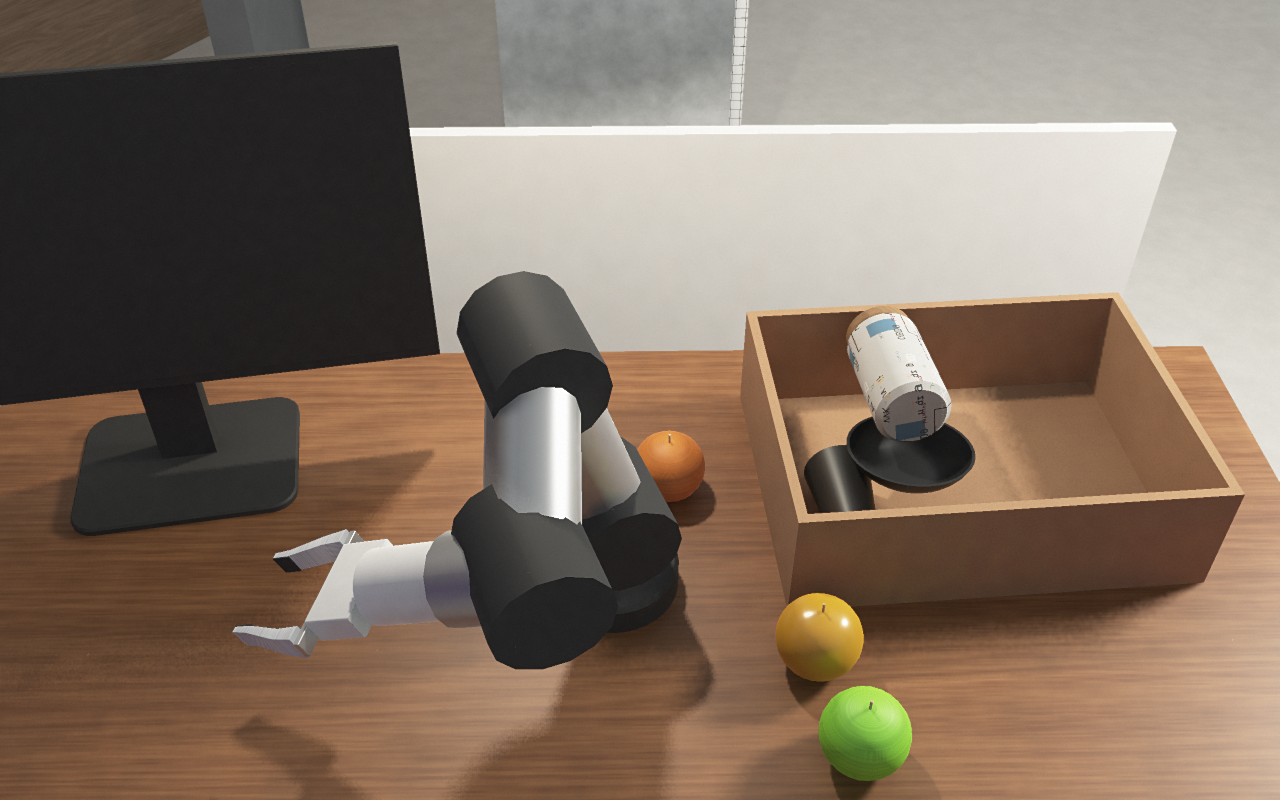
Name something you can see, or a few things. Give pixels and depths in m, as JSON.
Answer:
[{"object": "jar", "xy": [897, 375], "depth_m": 1.178}]

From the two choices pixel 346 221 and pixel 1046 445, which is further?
pixel 1046 445

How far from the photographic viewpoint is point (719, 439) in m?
1.32

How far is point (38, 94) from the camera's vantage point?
999 millimetres

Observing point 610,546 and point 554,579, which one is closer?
point 554,579

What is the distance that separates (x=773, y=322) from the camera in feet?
4.25

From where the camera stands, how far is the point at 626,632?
1131mm

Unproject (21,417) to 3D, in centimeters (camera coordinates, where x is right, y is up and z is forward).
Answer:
(-67.3, -1.9, 134.7)

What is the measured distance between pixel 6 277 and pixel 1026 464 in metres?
1.00

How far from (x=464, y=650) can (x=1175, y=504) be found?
64.7cm

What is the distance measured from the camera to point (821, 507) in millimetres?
1195

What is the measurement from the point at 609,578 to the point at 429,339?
0.32 m

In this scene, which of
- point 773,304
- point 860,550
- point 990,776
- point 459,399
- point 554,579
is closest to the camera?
point 554,579

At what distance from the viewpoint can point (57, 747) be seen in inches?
40.96

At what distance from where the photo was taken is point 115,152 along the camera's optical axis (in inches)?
41.11

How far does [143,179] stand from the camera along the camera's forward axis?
3.494ft

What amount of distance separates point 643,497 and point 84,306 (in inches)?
21.45

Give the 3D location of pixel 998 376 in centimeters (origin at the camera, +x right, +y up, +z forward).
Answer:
(39.7, 2.6, 137.3)
